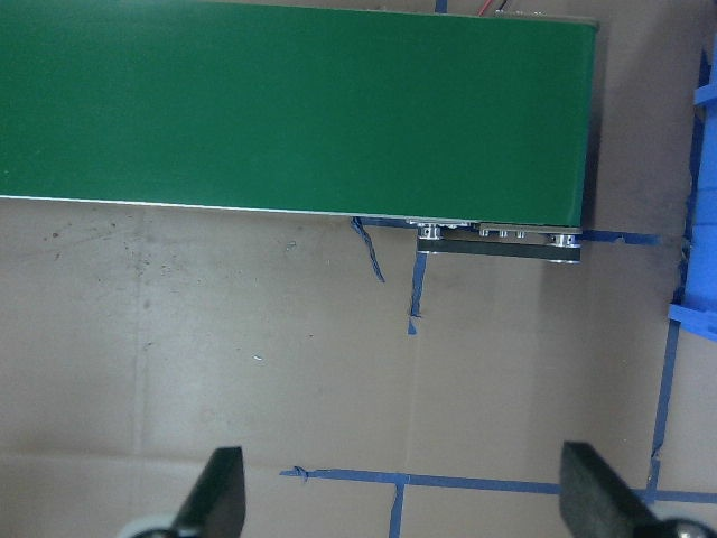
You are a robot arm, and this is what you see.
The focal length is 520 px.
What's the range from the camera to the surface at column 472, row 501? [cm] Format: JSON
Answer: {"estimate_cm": 48.8}
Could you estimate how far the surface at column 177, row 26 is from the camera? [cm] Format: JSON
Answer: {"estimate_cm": 38.4}
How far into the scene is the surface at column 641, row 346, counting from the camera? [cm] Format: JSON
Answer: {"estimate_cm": 47.6}
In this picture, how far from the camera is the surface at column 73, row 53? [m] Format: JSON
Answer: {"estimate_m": 0.387}
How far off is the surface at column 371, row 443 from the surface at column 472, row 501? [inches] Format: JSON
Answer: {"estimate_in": 4.4}
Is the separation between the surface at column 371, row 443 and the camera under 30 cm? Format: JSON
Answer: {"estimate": false}
